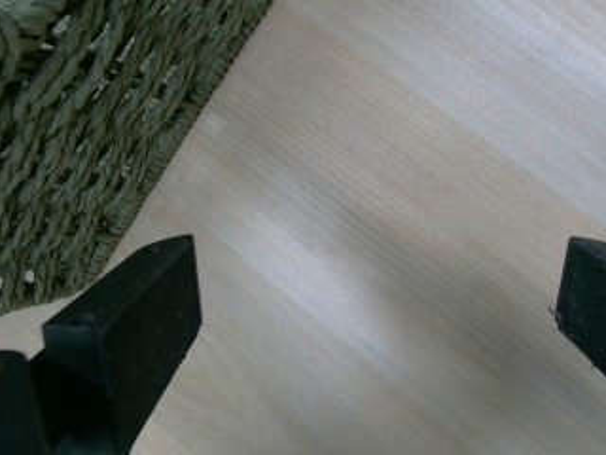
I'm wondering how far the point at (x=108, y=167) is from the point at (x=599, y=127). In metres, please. 0.156 metres
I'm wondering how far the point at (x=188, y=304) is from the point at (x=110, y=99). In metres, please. 0.067 metres
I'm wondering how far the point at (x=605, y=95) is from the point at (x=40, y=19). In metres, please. 0.148 metres
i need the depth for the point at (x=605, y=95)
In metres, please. 0.117 metres
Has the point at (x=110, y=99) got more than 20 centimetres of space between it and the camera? No
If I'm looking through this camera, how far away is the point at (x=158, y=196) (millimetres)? 168 millimetres
